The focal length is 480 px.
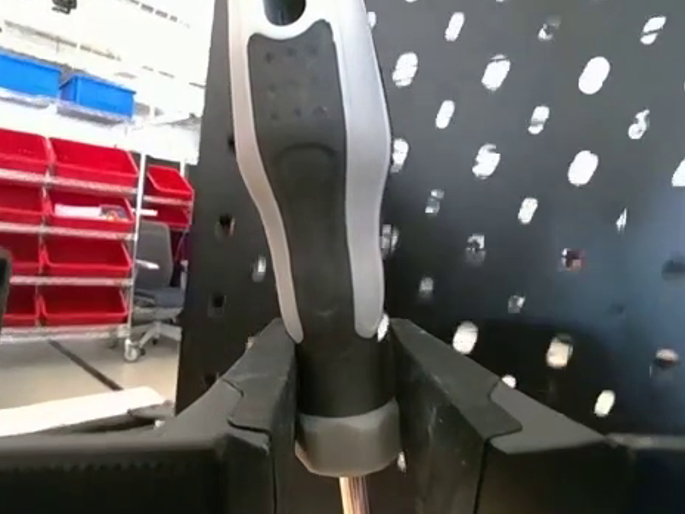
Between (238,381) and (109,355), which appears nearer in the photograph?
(238,381)

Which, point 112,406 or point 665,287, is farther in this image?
point 112,406

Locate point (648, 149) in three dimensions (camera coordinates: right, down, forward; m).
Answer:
(0.081, -0.028, 0.134)

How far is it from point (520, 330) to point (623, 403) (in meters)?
0.03

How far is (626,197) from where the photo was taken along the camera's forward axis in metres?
0.13

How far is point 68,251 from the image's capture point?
299.9 cm

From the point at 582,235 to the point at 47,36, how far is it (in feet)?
14.47

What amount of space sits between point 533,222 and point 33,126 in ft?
12.05

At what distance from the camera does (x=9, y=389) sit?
2398mm

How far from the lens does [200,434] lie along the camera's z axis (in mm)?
56

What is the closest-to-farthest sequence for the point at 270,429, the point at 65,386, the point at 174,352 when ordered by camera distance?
the point at 270,429 → the point at 65,386 → the point at 174,352

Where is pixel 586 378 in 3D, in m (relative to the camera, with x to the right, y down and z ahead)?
(0.066, 0.033, 0.136)

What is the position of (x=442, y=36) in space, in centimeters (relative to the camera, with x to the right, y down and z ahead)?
(2.9, -6.4, 14.1)

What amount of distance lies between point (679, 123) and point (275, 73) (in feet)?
0.37

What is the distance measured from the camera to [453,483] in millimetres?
69

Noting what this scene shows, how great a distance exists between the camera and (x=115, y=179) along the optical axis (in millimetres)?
3188

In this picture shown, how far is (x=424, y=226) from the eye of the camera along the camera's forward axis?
14.2 centimetres

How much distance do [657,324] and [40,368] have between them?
3.34 m

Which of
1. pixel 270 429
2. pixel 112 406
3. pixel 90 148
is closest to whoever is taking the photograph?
pixel 270 429

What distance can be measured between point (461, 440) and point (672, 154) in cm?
10.9

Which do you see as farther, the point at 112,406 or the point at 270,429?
the point at 112,406

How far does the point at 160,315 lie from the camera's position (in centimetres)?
356.9

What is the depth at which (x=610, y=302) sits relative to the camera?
0.14 m
